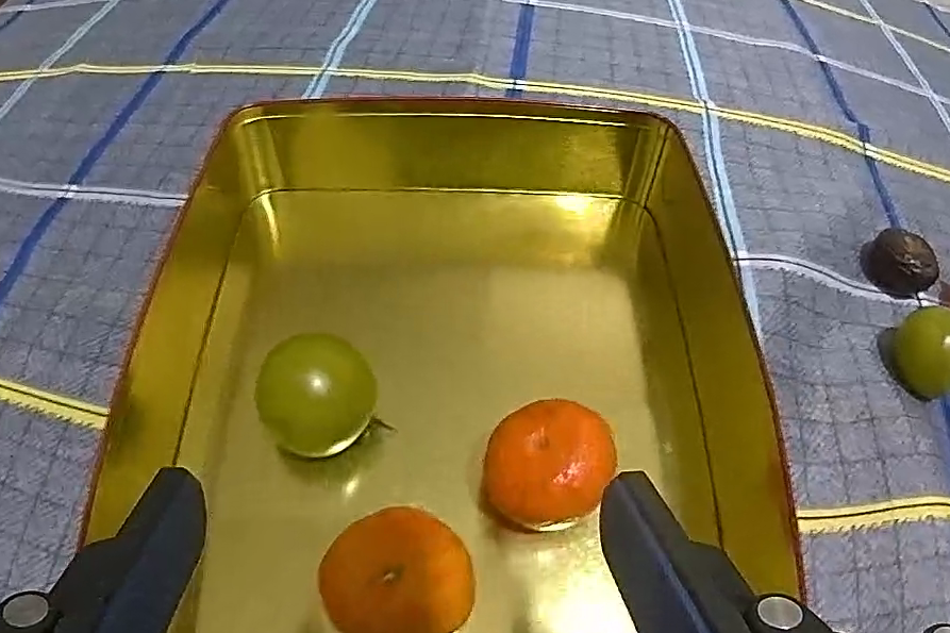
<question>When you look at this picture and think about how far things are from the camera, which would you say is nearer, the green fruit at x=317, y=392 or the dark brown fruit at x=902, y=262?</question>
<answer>the green fruit</answer>
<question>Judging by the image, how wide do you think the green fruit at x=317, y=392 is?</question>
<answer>35 millimeters</answer>
